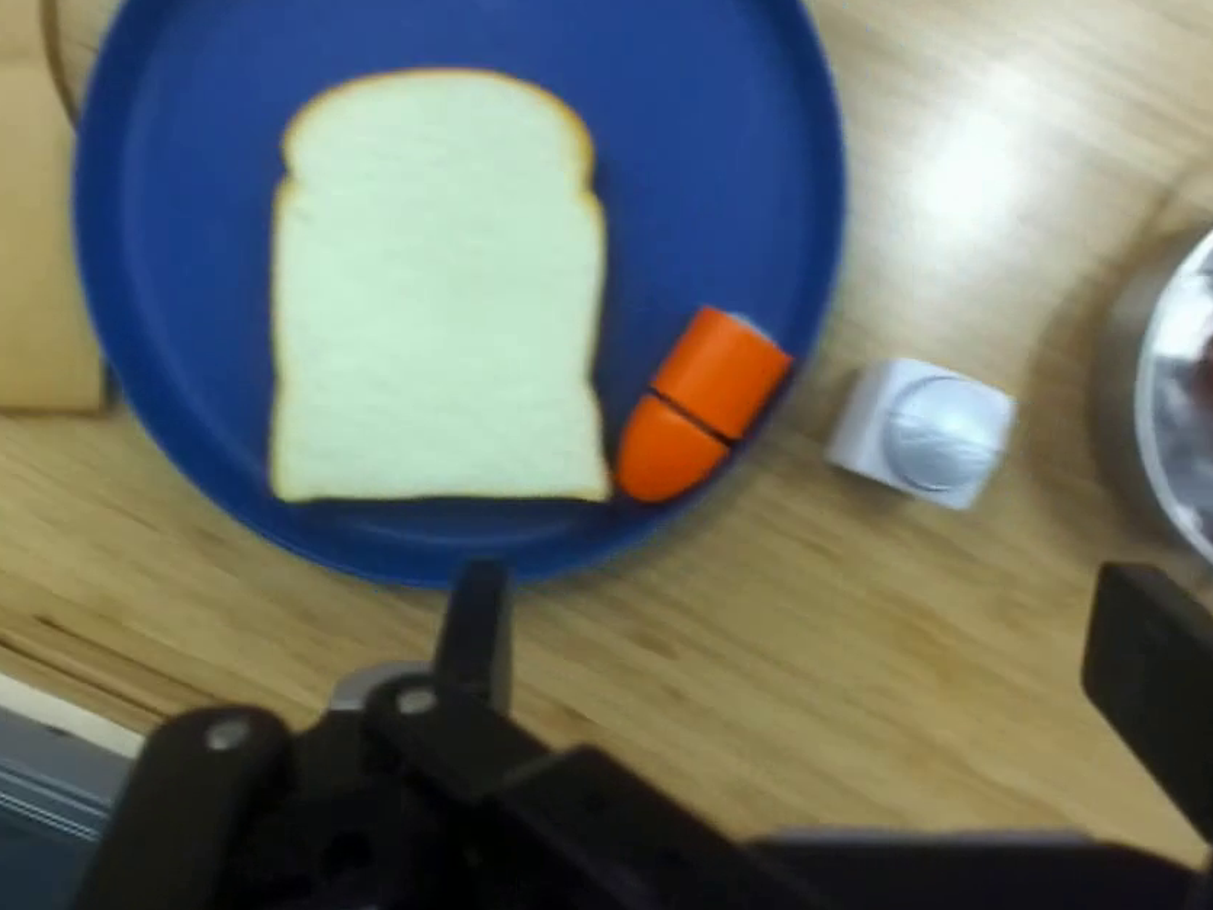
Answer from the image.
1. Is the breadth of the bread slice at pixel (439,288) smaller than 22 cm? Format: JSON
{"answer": true}
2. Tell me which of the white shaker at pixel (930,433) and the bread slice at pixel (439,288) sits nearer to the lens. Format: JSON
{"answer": "white shaker"}
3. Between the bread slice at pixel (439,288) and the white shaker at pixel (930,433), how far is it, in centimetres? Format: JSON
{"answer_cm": 15.5}
